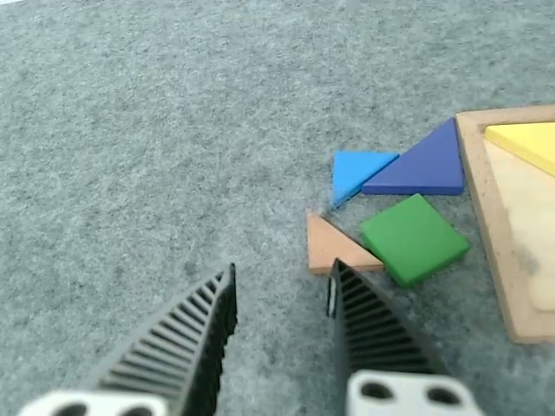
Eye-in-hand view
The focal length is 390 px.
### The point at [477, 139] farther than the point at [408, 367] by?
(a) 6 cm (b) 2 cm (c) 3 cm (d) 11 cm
d

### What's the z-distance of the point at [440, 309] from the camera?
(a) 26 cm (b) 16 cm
b

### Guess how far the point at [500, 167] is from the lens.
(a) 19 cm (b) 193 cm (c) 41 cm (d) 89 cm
a

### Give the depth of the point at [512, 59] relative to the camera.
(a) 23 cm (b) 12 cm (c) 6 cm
a

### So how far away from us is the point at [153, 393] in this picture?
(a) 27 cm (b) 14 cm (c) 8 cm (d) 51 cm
c

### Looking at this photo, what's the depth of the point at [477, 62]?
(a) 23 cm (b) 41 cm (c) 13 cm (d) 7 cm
a

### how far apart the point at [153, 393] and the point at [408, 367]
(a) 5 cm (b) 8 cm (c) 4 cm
a

